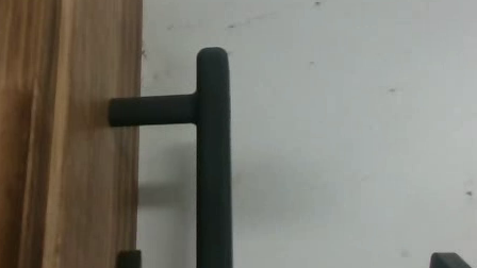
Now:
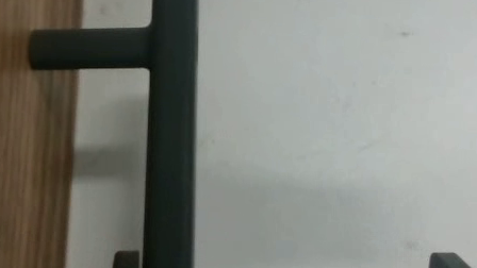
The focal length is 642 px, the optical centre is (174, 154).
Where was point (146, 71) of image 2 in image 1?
[193, 126]
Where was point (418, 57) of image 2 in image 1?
[403, 108]
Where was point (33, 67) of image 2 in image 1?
[111, 125]
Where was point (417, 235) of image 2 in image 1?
[406, 245]
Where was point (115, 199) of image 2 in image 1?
[170, 223]
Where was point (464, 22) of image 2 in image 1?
[438, 80]
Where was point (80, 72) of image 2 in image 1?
[139, 126]
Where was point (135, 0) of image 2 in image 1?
[181, 69]
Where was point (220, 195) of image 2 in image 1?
[252, 218]
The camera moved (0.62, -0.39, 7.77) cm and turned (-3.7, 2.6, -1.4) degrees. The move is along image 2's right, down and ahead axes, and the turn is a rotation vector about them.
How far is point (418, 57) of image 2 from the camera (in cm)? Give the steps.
Match in image 1: (403, 108)
Lens distortion: small
With the camera's turn undone = (403, 108) rotated by (3.7, -2.6, 1.4) degrees = (374, 72)
Shift in x = 374 − 418 = -44 px
Pixels from centre = 374 − 174 = 200 px
Depth = (focal length × move right − pixels from centre × move ahead) / shift = (642 × 0.62 − 200 × 7.77) / (-44) = (398.04 − 1554) / (-44) = -1155.96 / (-44) = 26.3 cm
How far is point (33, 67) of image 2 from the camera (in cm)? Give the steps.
Match in image 1: (111, 125)
Lens distortion: small
With the camera's turn undone = (111, 125) rotated by (3.7, -2.6, 1.4) degrees = (82, 81)
Shift in x = 82 − 33 = 49 px
Pixels from centre = 82 − 174 = -92 px
Depth = (focal length × move right − pixels from centre × move ahead) / shift = (642 × 0.62 − (-92) × 7.77) / 49 = (398.04 − (-714.84)) / 49 = 1112.88 / 49 = 22.7 cm
